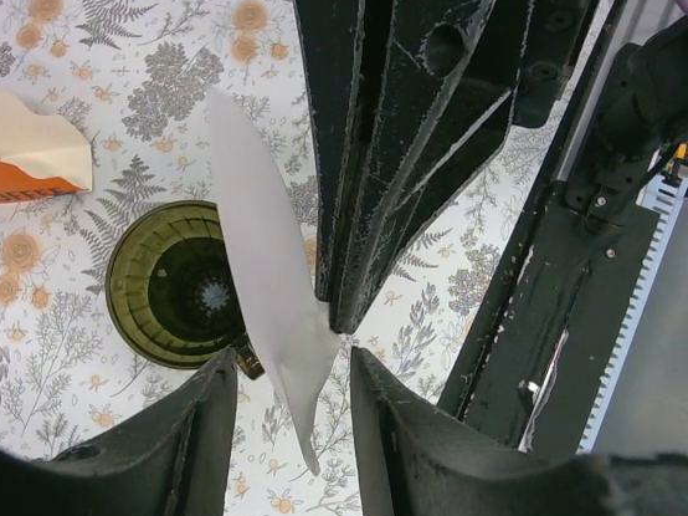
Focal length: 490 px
What is the separation between the fingertips and the coffee filter at 260,245, in m? Format: JSON
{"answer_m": 0.037}
